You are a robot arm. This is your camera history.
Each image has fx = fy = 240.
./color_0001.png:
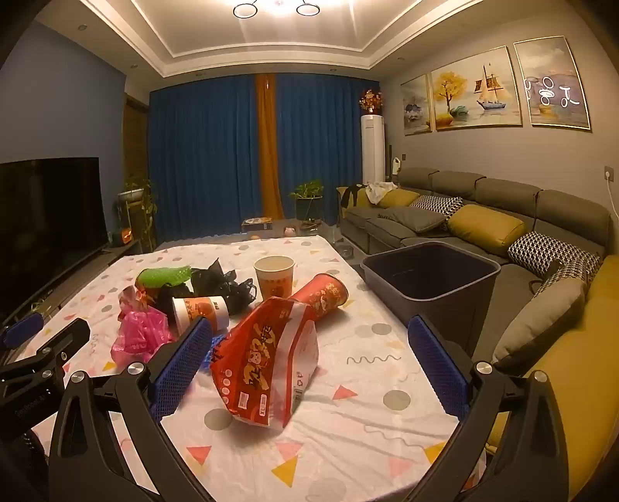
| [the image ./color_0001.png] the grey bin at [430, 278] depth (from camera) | 2 feet |
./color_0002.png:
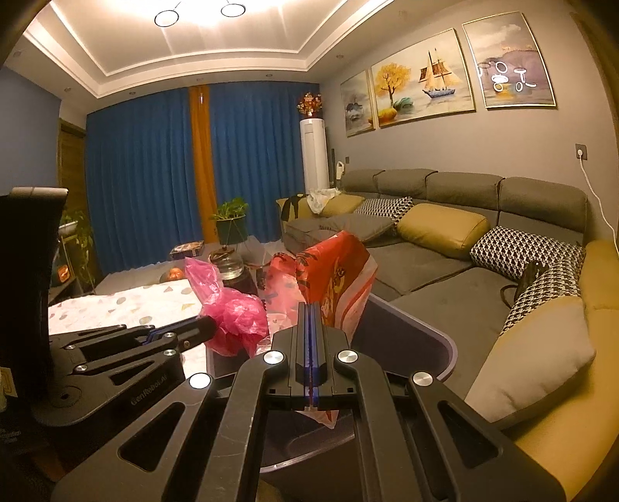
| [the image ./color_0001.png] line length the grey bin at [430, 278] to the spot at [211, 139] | 11 feet |
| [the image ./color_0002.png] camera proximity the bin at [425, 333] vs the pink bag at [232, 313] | the pink bag |
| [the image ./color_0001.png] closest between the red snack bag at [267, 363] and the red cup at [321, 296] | the red snack bag |
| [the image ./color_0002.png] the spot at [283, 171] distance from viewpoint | 11 feet |
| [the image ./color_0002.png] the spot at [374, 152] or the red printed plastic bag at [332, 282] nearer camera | the red printed plastic bag at [332, 282] |
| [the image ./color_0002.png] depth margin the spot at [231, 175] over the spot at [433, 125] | 5 feet |
